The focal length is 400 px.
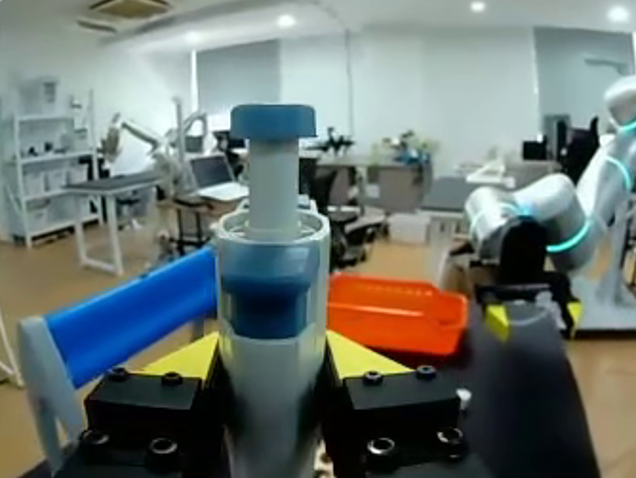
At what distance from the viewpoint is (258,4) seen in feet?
12.447

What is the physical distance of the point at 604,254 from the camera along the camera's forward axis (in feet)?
11.022

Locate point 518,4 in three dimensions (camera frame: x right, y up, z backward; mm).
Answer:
(2345, 2477, -3559)

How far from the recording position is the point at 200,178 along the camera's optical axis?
97.09 inches

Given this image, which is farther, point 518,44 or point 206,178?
point 518,44

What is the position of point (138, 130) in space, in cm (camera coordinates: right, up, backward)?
(-132.4, 78.6, -270.2)

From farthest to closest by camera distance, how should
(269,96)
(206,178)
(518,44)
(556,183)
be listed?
(269,96)
(518,44)
(206,178)
(556,183)

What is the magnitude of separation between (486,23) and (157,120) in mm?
5051

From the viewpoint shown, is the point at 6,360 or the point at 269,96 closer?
the point at 6,360

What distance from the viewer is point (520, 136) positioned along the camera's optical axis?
15.573ft

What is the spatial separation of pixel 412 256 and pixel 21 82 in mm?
4733

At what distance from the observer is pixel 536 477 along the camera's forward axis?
403mm

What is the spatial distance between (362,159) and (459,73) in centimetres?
185.3

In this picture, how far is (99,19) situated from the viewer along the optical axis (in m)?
3.777

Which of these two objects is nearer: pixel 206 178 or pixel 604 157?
pixel 604 157

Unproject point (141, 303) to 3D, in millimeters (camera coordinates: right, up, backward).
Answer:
(-173, -69, -376)

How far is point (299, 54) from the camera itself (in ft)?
17.678

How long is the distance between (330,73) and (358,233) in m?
3.722

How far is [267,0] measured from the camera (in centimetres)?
374.5

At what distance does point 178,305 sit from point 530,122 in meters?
5.400

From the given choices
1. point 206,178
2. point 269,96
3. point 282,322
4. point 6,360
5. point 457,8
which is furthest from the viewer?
point 269,96

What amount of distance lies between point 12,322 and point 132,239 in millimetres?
2111

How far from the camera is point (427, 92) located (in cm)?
498.6
